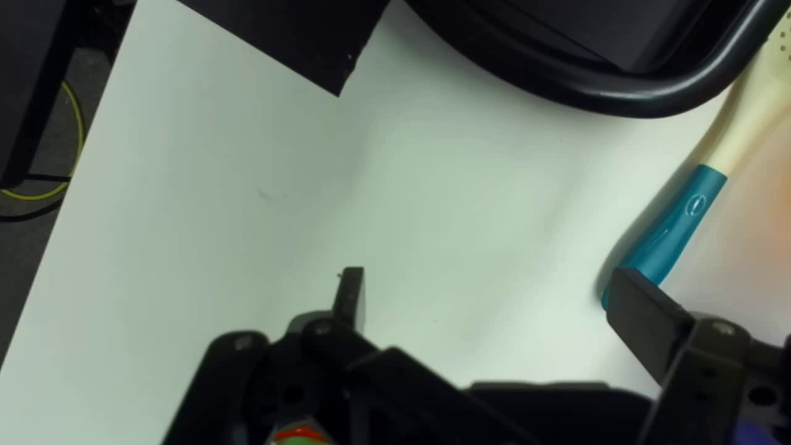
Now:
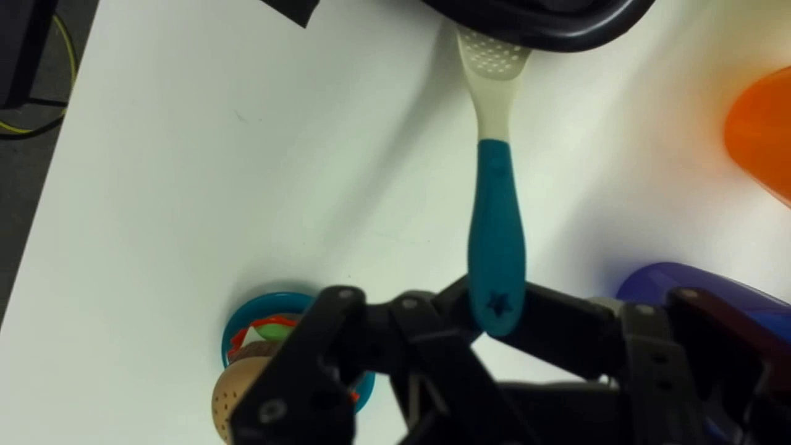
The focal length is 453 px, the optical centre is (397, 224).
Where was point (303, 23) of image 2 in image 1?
[336, 92]
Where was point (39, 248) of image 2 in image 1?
[28, 341]
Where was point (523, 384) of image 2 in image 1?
on the gripper
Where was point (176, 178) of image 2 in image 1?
[187, 260]
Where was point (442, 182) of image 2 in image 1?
[490, 261]
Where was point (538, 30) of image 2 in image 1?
[608, 94]
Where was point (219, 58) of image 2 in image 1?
[240, 130]
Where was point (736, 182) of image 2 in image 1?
out of view
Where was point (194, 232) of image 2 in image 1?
[206, 320]
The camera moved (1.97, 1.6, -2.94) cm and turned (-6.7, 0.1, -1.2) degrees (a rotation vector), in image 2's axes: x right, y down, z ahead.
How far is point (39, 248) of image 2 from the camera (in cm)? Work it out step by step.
Match in image 1: (28, 341)
Lens distortion: small
With the camera's turn undone = (28, 341) rotated by (6.7, -0.1, 1.2) degrees = (33, 279)
Disparity in y = 279 - 248 = 31 px
Pixels from centre = 279 - 224 = 55 px
Depth = (focal length * move down - pixels from centre * move ahead) / disparity = (453 * 1.6 - 55 * (-2.94)) / 31 = (724.8 - (-161.7)) / 31 = 886.5 / 31 = 28.6 cm
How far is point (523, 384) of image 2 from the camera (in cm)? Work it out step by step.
Match in image 1: it moves with the camera, so can't triangulate
Depth by eye: about 8.8 cm
